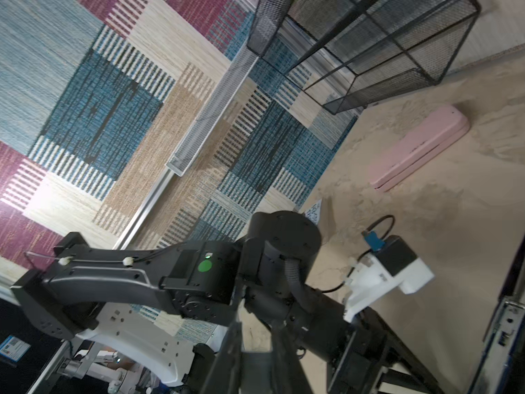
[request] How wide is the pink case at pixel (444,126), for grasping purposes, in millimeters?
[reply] about 62 millimeters
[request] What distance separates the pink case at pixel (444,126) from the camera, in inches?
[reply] about 14.4 inches
